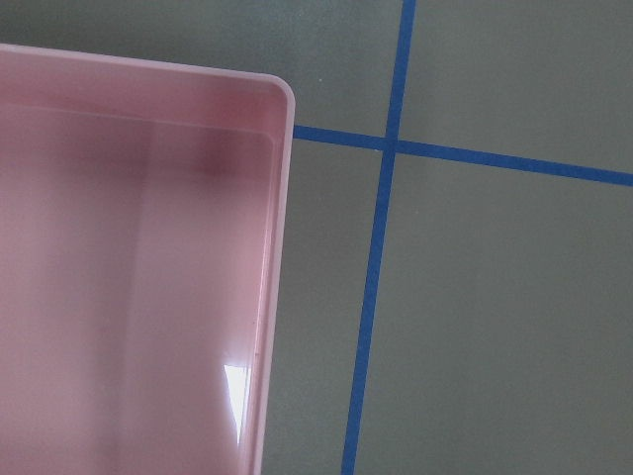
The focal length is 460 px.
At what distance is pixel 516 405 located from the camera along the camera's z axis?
0.366 m

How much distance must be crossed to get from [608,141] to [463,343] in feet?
0.661

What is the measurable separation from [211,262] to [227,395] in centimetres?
10.1

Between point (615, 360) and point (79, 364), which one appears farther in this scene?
point (615, 360)

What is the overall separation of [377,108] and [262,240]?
135 mm

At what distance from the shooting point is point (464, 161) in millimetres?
359

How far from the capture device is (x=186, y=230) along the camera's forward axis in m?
0.340

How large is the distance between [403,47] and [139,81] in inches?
7.84

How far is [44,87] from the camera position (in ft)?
0.942

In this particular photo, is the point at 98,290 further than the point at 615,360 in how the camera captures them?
No

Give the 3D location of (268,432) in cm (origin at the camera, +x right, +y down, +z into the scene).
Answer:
(-3.8, 15.1, 35.0)

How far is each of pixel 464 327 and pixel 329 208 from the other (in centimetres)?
14.2

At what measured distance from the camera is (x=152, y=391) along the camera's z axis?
0.339 m

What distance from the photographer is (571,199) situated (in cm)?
36.6

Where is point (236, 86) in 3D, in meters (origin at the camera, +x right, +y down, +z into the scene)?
(-0.045, -0.083, 0.255)

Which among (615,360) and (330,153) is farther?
(615,360)

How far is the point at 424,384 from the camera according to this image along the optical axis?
360 mm

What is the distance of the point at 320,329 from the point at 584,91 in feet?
0.926

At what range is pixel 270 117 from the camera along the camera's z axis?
30.6cm

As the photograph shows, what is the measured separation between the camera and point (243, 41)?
13.49 inches

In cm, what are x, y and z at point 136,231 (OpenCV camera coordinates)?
(-13.3, -0.4, 33.7)
